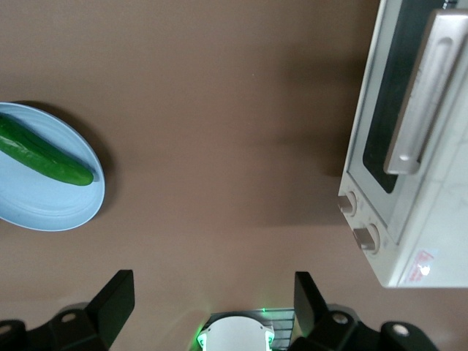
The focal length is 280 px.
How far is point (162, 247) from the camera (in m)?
0.55
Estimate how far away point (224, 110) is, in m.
0.42
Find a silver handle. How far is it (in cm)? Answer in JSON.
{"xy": [425, 91], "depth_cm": 22.4}
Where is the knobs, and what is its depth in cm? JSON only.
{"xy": [365, 239], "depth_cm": 34.5}
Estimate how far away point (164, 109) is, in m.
0.42
